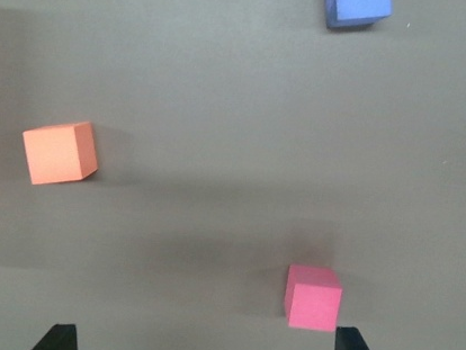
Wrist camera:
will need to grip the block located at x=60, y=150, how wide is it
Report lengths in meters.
0.080 m.
